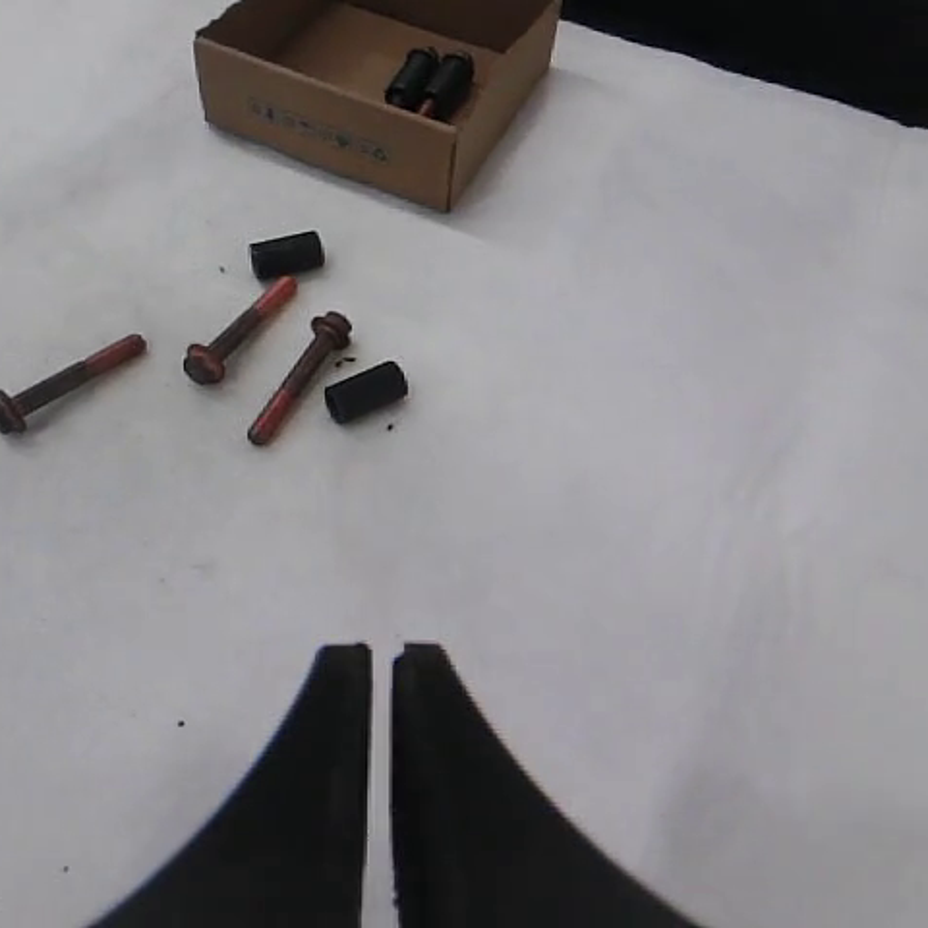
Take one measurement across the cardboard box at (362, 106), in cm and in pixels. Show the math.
True size ≈ 18.3 cm
Opposite edges: (202, 106), (524, 106)
Apparent size = 524 - 202 = 322 px
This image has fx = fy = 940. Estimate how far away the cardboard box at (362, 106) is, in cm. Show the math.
Distance = focal length * true size / apparent size = 940 * 18.3 / 322 = 53.4 cm
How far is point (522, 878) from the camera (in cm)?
6.8
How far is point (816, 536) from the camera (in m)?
0.392
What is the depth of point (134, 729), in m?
0.343
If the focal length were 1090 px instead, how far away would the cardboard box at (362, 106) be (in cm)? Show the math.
Distance = focal length * true size / apparent size = 1090 * 18.3 / 322 = 61.9 cm
